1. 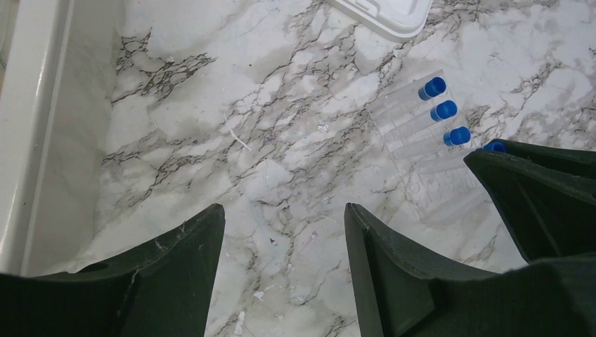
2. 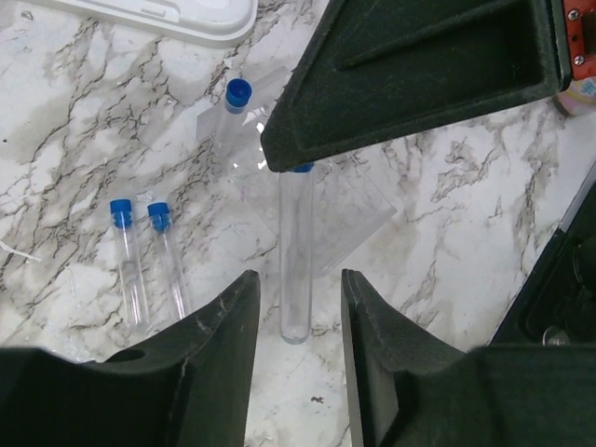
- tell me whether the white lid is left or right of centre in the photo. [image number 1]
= right
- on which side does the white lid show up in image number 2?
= left
